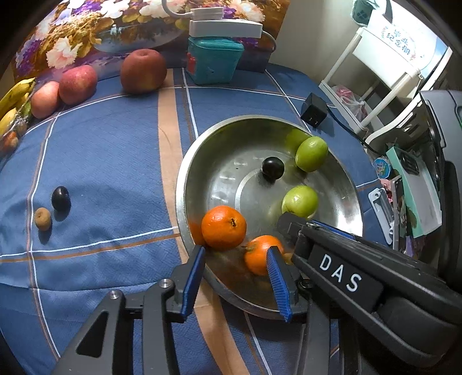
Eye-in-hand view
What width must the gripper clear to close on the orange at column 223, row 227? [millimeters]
38 millimetres

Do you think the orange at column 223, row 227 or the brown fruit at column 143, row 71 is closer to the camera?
the orange

